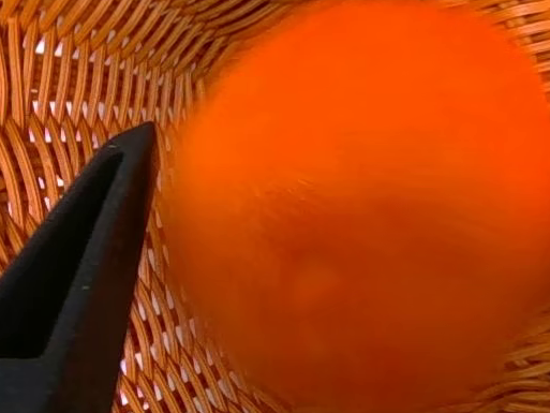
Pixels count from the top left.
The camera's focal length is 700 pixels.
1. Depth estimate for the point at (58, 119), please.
198 millimeters
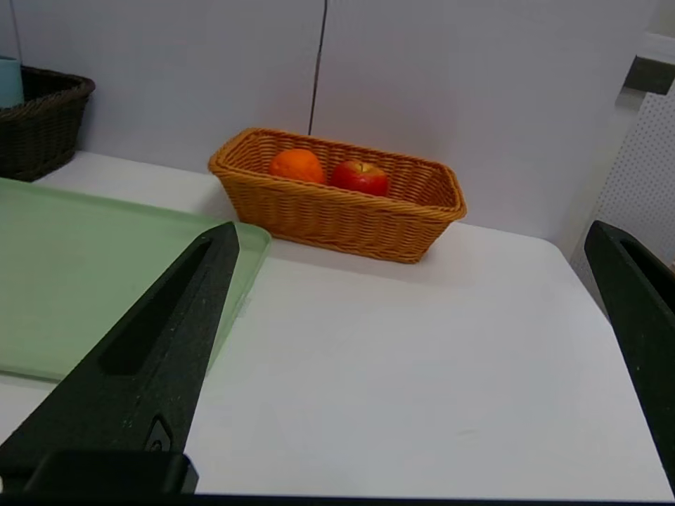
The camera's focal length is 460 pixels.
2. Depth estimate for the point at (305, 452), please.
299 millimeters
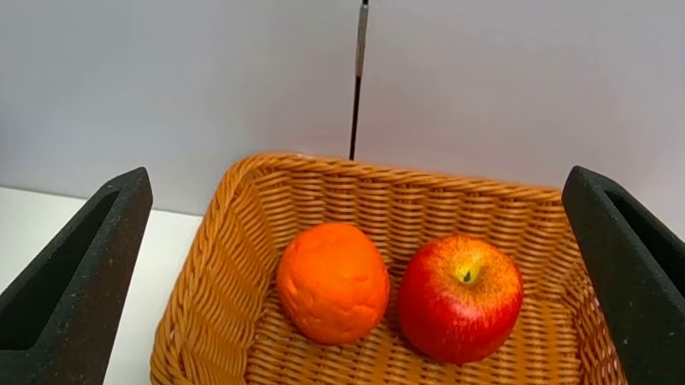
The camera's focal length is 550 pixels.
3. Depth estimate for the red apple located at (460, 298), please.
323 millimeters
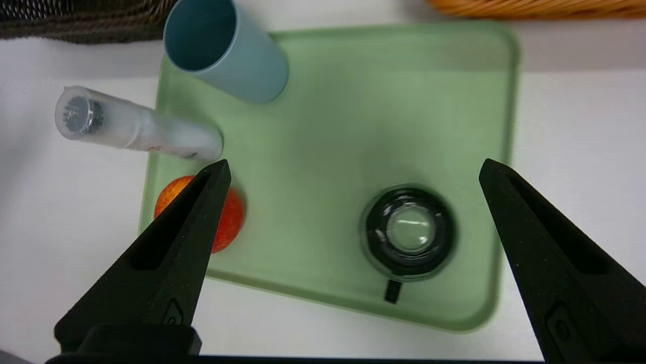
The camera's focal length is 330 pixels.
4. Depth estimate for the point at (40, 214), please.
451 millimeters
